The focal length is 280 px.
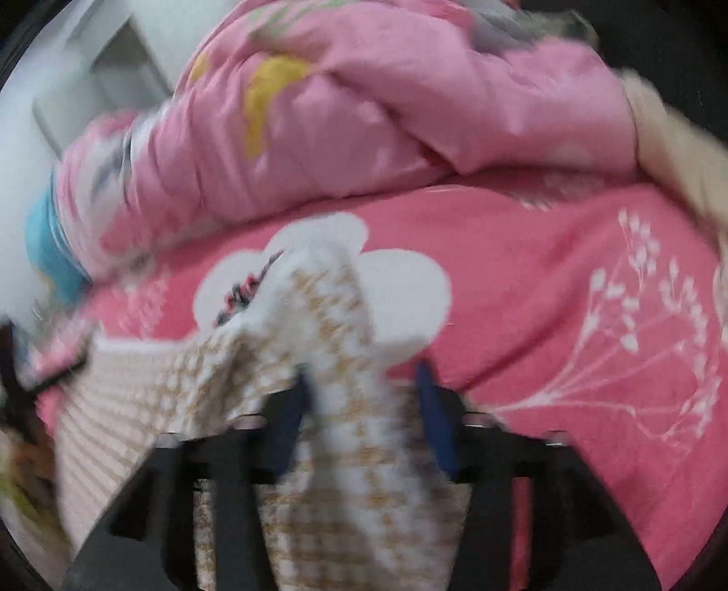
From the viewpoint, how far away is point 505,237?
158 mm

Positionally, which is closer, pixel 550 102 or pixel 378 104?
pixel 550 102

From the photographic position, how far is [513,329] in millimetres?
122

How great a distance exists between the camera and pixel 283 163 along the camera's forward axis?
250 mm

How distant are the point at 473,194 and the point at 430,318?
0.109 metres

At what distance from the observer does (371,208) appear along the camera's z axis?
221 millimetres

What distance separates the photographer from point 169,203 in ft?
0.937

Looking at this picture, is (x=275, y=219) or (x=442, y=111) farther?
(x=275, y=219)

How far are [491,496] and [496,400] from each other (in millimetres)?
68

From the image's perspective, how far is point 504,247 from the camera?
15.4 cm

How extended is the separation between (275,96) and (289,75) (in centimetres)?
2.4

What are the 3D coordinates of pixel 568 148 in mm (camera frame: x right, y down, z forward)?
(191, -141, 176)

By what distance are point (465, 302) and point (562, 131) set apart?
18.8 centimetres

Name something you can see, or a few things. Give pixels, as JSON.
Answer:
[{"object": "knit", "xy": [337, 318]}]

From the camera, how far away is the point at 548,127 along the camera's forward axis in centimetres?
16.1

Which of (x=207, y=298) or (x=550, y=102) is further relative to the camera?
(x=207, y=298)

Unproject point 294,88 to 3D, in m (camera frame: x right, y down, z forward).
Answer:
(-0.059, -0.187, 0.189)

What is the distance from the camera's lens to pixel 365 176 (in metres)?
0.248
